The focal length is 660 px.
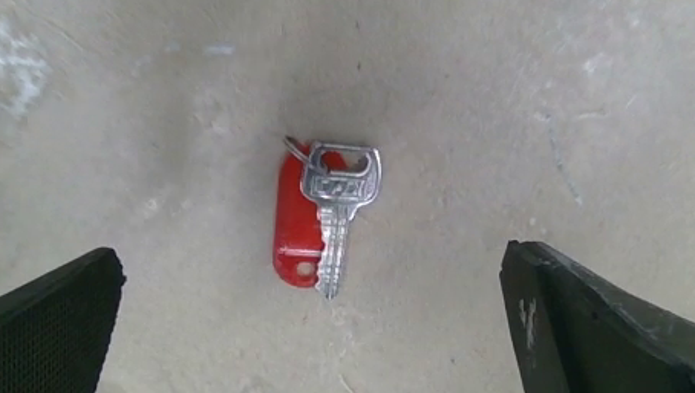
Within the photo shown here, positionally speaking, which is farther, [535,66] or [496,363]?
[496,363]

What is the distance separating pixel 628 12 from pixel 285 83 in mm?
109

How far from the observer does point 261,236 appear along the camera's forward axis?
0.710 feet

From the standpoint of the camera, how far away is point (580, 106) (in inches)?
8.26

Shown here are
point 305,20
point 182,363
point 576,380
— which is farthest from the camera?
point 182,363

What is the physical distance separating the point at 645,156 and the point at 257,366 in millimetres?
150

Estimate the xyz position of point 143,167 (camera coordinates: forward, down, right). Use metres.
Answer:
(0.205, -0.009, -0.064)

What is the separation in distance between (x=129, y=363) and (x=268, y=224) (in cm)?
6.9

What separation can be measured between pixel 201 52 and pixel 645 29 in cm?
13.9

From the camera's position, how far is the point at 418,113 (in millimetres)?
206

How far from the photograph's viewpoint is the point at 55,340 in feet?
0.357

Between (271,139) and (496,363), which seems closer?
(271,139)

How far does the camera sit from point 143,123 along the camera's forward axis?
200 mm

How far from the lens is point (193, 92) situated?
19.8cm

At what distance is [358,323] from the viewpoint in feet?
0.757

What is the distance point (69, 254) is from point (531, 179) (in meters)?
0.152

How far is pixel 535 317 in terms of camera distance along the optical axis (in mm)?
129

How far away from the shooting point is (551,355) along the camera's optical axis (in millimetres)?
119

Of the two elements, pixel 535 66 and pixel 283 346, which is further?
pixel 283 346

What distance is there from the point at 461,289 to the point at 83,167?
13.0 centimetres

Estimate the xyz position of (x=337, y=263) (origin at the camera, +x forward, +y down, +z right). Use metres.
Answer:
(0.220, 0.022, -0.003)

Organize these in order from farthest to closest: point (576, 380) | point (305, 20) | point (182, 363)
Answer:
point (182, 363) → point (305, 20) → point (576, 380)

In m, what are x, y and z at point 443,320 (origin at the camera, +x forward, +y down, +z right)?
(0.233, 0.043, 0.033)
